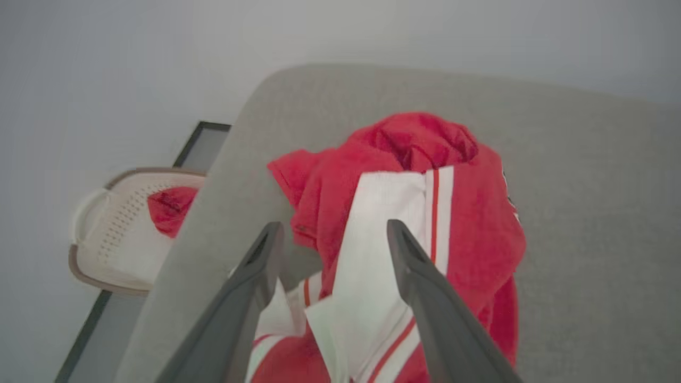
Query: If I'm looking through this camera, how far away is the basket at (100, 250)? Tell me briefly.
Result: Estimated at 0.500 meters.
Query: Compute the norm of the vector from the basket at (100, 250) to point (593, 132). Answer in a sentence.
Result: My estimate is 0.821 meters.
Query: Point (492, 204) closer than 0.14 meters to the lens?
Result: No
